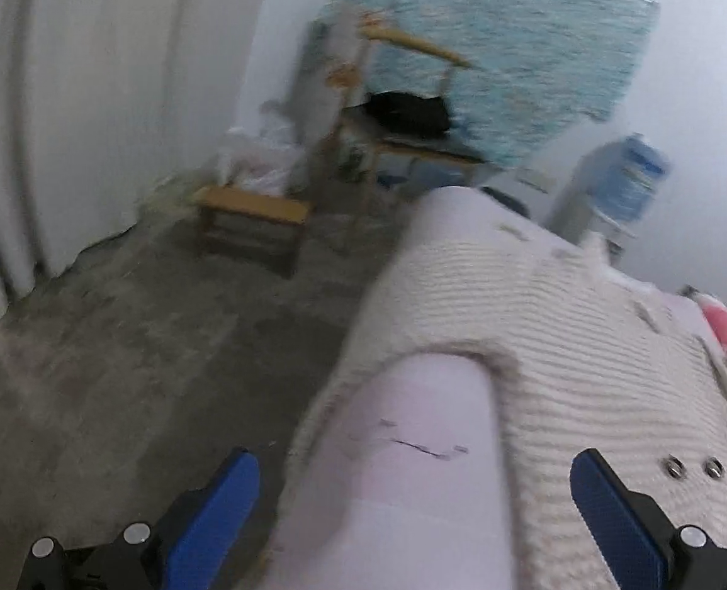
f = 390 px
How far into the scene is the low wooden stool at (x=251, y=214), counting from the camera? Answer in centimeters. 95.4 cm
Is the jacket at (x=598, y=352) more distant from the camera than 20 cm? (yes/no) yes
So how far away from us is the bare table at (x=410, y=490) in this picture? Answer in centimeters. 20.7 cm
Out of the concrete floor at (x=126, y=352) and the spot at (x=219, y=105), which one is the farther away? the spot at (x=219, y=105)
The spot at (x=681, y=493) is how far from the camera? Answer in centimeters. 22.0 cm
